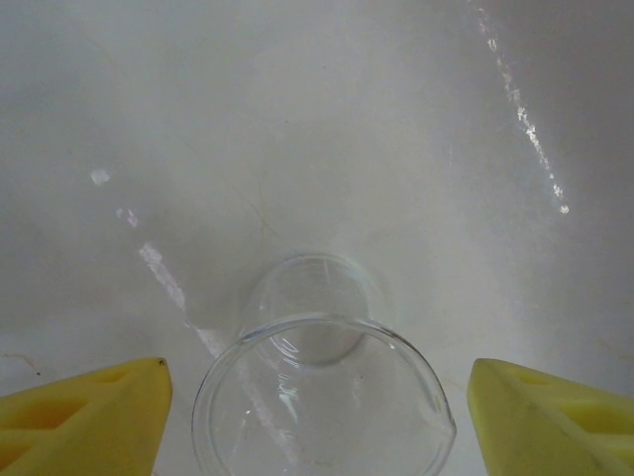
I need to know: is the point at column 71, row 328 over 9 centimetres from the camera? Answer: yes
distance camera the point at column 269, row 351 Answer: 13.5 centimetres or so.
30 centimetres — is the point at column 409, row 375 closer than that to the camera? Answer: yes
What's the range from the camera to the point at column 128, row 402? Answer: 7.5 centimetres from the camera.
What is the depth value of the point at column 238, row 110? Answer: Somewhere near 12.0 centimetres.
